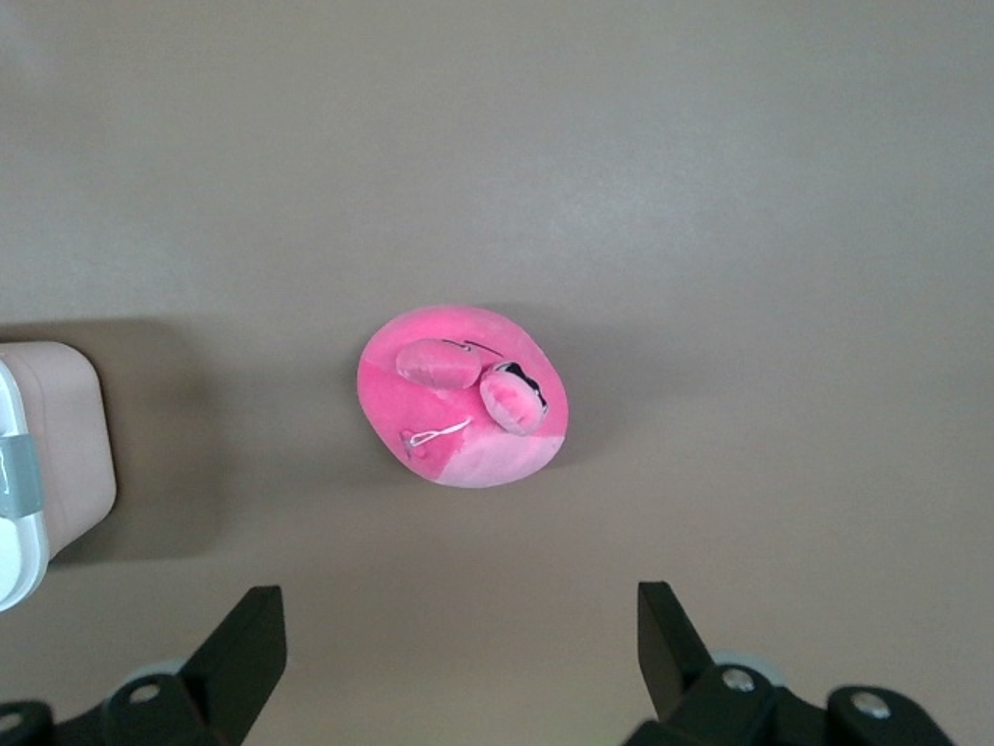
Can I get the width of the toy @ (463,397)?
6.9 inches
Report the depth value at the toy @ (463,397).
17.2 inches
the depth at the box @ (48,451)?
18.5 inches
